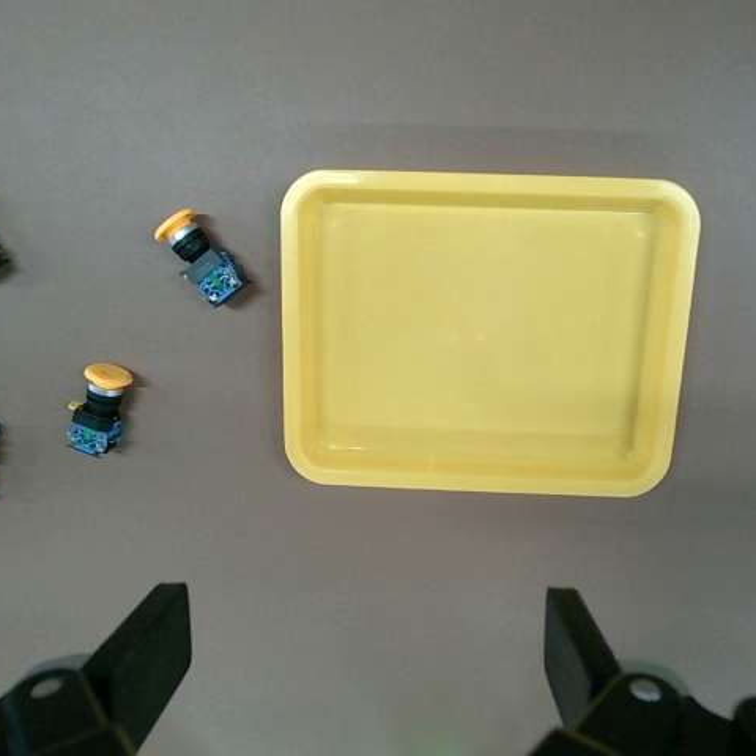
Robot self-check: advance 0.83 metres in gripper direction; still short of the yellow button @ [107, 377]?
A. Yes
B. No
B.

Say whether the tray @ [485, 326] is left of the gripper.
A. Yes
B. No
B.

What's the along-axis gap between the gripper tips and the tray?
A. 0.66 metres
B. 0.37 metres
B.

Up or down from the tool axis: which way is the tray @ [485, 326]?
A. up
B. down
A.

